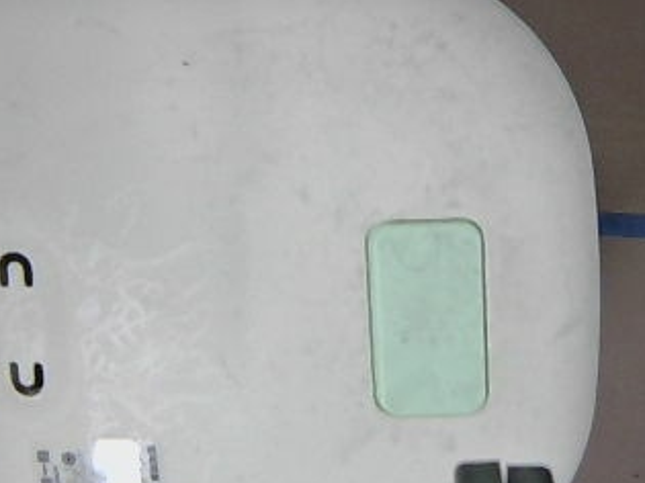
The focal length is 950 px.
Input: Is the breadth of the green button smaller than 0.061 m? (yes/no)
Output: Yes.
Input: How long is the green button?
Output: Estimated 0.044 m.
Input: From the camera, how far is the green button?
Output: The camera is 0.207 m from the green button.
